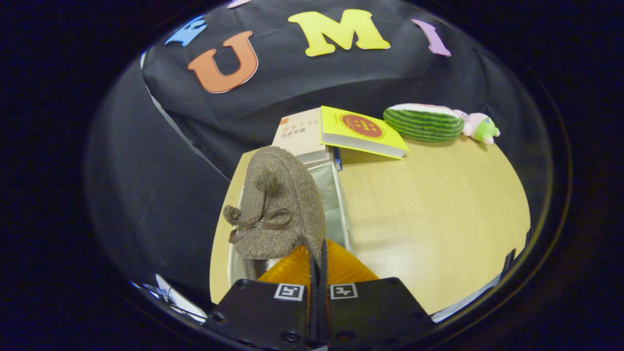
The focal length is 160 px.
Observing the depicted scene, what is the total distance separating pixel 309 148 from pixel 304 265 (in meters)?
0.329

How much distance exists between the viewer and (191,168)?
667 millimetres

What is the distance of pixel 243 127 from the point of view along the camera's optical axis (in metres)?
0.650

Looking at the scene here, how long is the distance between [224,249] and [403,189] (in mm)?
578

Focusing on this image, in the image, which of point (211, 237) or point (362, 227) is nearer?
point (362, 227)

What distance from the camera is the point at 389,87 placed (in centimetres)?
50.2

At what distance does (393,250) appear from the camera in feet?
0.903

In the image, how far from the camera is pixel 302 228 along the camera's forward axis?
0.420 ft

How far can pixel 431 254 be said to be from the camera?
0.229 meters

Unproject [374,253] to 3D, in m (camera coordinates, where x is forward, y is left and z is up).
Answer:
(0.285, -0.126, -0.189)

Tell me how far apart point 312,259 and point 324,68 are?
2.147 feet

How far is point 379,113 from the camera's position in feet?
2.008

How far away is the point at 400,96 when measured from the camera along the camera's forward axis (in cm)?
53.1

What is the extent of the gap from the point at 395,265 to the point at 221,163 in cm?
98.5

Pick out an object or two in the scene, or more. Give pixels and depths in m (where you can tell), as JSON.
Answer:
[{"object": "open white storage box", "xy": [336, 194]}, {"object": "fuzzy brown shoe", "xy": [280, 209]}, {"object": "wooden table", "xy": [429, 209], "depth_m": 0.306}, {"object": "watermelon plush", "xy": [423, 122], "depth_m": 0.366}]

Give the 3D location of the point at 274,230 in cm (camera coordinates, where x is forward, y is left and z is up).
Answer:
(12.5, 3.7, -5.2)

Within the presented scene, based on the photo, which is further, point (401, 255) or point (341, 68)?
point (341, 68)
